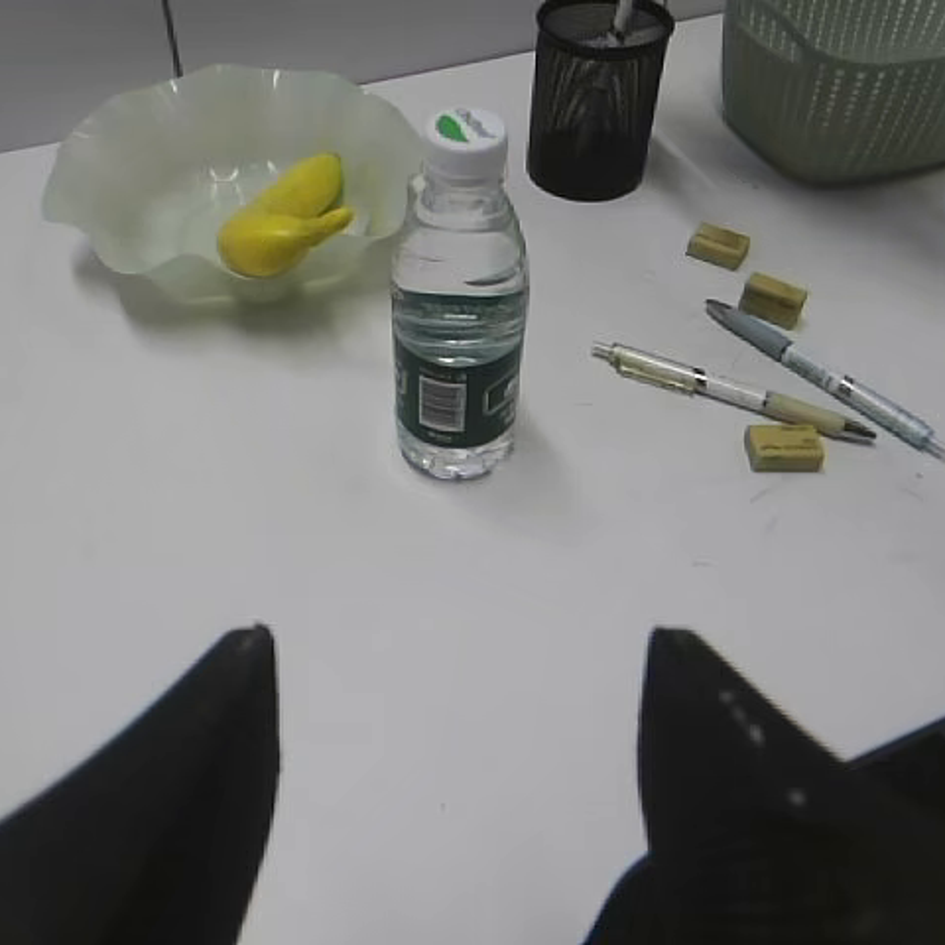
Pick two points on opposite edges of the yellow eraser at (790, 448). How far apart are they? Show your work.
Physical size ≈ 3.6 cm
Opposite edges: (747, 448), (823, 448)
Apparent size = 823 - 747 = 76 px
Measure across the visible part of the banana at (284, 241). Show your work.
Physical size ≈ 2.7 cm
Opposite edges: (284, 271), (285, 216)
Apparent size = √((285 - 284)² + (271 - 216)²) = 55 px
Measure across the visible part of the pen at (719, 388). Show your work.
Physical size ≈ 14.6 cm
Opposite edges: (594, 352), (875, 434)
Apparent size = √((875 - 594)² + (434 - 352)²) = 293 px
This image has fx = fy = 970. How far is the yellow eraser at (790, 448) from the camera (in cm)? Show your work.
Depth = focal length · physical size / apparent size = 970 · 3.6 / 76 = 45.9 cm
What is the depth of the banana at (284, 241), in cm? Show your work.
Depth = focal length · physical size / apparent size = 970 · 2.7 / 55 = 47.6 cm
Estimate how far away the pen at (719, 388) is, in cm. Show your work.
Depth = focal length · physical size / apparent size = 970 · 14.6 / 293 = 48.3 cm
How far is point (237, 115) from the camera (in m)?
0.627
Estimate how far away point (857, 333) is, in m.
0.539
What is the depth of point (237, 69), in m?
0.621
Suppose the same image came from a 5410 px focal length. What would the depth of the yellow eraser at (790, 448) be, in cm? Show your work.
Depth = focal length · physical size / apparent size = 5410 · 3.6 / 76 = 256.3 cm
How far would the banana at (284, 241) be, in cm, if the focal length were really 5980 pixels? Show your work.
Depth = focal length · physical size / apparent size = 5980 · 2.7 / 55 = 293.6 cm
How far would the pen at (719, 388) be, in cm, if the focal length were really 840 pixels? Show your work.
Depth = focal length · physical size / apparent size = 840 · 14.6 / 293 = 41.9 cm
